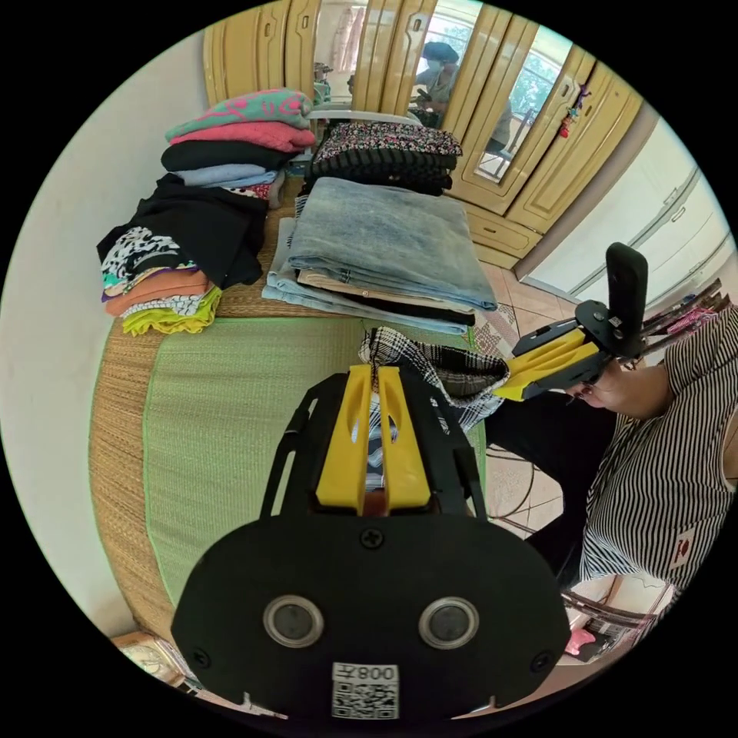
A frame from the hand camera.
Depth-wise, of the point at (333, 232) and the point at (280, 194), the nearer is the point at (333, 232).
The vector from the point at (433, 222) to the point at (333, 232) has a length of 18.3 cm.
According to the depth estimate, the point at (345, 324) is 38.8 cm from the camera.
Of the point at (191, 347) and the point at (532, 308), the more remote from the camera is the point at (532, 308).
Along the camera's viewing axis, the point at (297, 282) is 35.2 cm out.
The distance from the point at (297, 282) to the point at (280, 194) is 35.3 cm.
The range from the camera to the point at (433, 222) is 32.3 cm.
